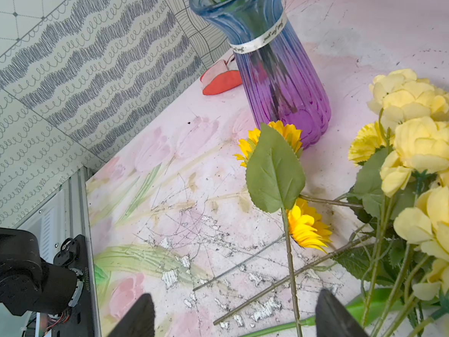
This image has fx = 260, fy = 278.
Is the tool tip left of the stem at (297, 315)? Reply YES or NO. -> YES.
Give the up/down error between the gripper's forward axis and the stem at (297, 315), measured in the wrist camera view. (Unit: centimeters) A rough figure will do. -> Down by 13 cm.
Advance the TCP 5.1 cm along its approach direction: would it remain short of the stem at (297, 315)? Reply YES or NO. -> YES.
